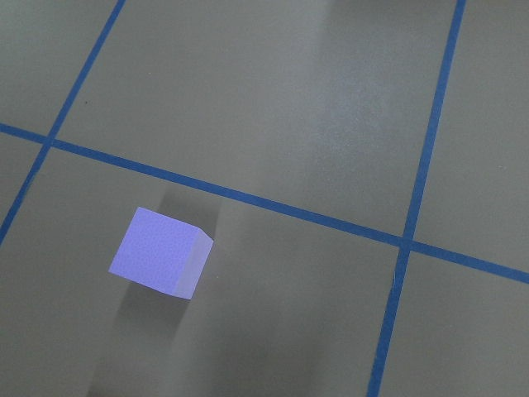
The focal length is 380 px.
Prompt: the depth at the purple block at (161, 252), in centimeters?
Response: 32.5 cm

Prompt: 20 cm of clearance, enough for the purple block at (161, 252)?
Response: yep

